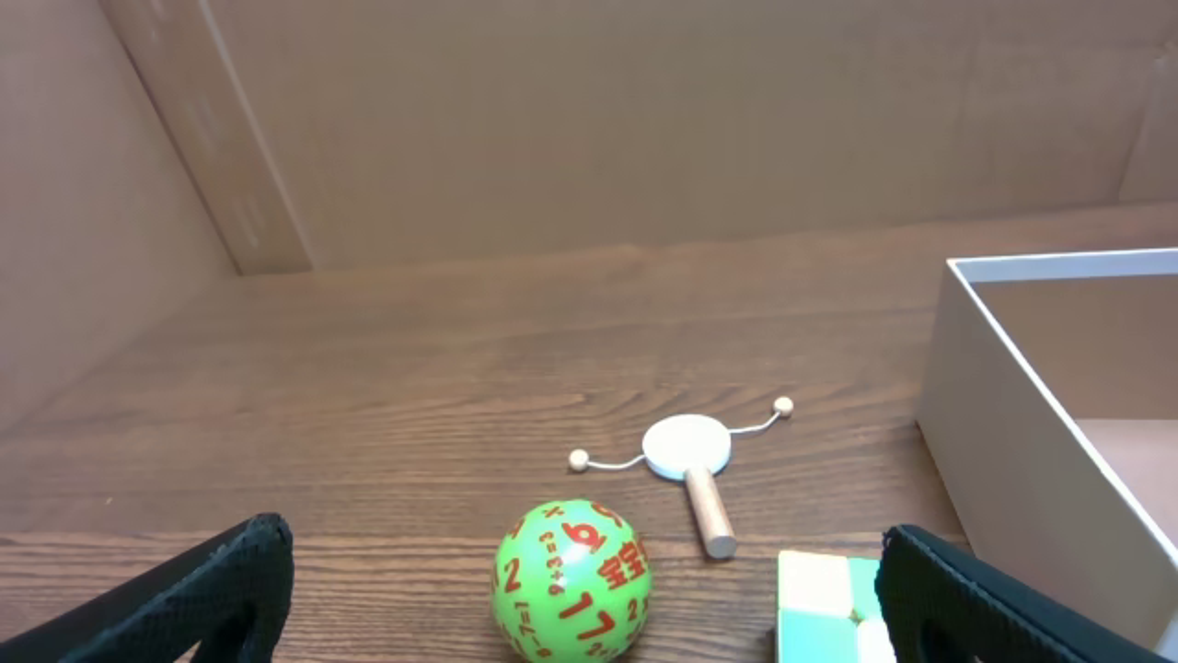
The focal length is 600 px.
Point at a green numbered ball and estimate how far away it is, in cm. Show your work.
Location: (571, 573)
Opposite edges: (492, 580), (650, 580)
Apparent size = 650 - 492 = 158 px
True size ≈ 6.1 cm
Distance = focal length × true size / apparent size = 600 × 6.1 / 158 = 23.2 cm
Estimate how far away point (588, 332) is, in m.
0.48
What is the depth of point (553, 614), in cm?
21.4
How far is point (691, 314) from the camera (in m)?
0.48
